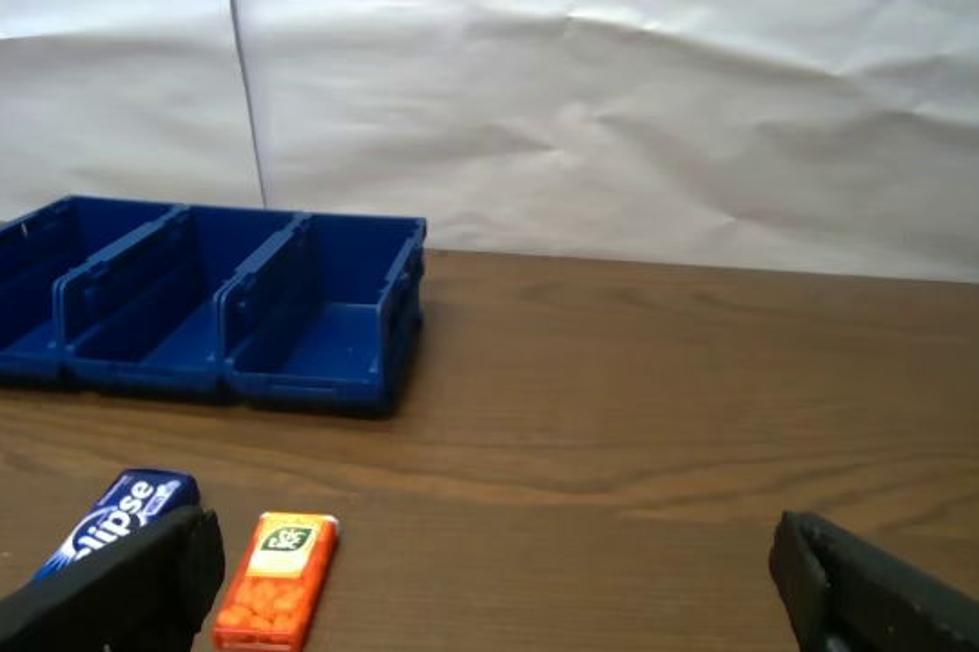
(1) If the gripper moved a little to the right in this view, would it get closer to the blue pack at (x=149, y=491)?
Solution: No.
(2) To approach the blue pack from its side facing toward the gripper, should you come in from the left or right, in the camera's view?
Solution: Right.
